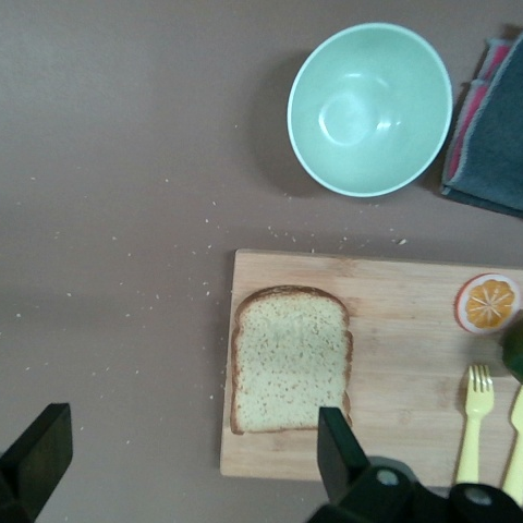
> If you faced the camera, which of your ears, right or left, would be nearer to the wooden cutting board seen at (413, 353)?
Left
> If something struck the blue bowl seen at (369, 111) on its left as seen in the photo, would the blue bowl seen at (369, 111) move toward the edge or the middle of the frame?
The edge
